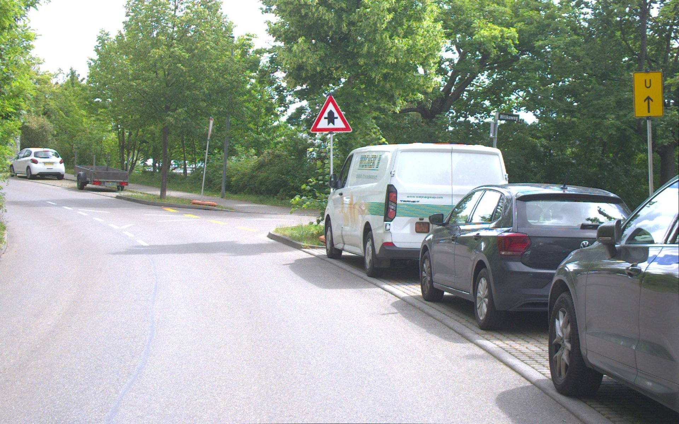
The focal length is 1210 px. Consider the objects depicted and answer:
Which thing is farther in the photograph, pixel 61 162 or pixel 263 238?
pixel 61 162

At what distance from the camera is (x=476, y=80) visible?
44291 mm

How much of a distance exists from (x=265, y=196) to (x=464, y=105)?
10390mm

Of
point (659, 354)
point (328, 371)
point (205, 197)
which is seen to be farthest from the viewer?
point (205, 197)

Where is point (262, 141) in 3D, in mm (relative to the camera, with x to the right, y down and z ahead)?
(-3136, -2766, 51014)

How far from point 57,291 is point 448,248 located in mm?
5612

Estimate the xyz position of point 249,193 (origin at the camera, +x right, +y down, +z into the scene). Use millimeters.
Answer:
(-3411, -556, 47211)

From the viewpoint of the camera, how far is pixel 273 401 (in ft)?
27.9

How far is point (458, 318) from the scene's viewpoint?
12950mm

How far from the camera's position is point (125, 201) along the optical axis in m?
42.9

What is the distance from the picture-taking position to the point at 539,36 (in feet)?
136

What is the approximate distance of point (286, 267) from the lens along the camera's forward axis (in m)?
19.9

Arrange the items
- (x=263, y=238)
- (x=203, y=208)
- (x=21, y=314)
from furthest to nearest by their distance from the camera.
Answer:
1. (x=203, y=208)
2. (x=263, y=238)
3. (x=21, y=314)

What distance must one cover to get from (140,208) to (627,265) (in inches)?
1305

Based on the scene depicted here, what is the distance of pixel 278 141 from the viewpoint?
5096 cm

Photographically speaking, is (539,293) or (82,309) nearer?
(539,293)

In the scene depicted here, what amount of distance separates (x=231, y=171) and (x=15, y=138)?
28.6 m

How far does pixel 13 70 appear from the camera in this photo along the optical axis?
18096mm

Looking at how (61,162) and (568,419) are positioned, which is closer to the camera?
(568,419)

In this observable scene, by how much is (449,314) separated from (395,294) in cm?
244

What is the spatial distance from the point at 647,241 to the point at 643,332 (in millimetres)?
670

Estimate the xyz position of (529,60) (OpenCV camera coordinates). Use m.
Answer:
(6.84, -5.21, 43.17)

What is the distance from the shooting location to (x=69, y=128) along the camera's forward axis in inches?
2656
